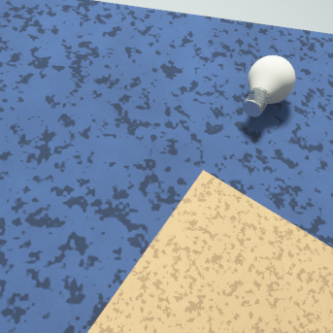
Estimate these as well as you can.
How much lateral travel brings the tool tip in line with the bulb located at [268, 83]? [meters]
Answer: right: 0.051m
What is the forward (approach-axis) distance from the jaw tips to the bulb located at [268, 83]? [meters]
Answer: about 0.136m
